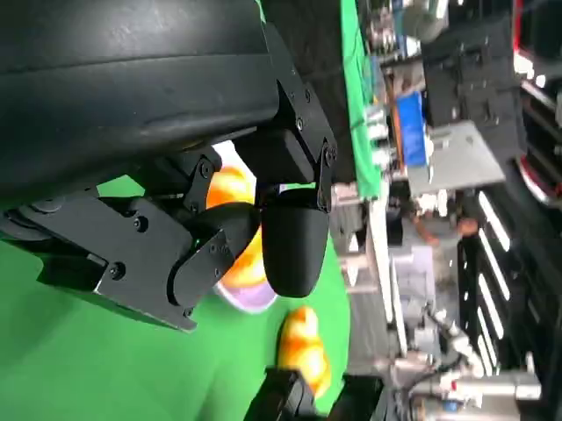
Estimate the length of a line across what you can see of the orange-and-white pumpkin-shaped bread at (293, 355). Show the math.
Physical size ≈ 5.3 cm
Edge pixels: (278, 360), (323, 348)
Apparent size = √((323 - 278)² + (360 - 348)²) = 47 px
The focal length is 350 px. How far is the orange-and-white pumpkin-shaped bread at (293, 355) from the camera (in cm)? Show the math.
Distance from the camera = focal length × physical size / apparent size = 350 × 5.3 / 47 = 39.5 cm
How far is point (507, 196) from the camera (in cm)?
492.1
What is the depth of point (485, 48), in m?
2.048
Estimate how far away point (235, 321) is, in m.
0.306
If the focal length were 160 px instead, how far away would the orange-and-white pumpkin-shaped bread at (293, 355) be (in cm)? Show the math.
Distance from the camera = focal length × physical size / apparent size = 160 × 5.3 / 47 = 18.0 cm
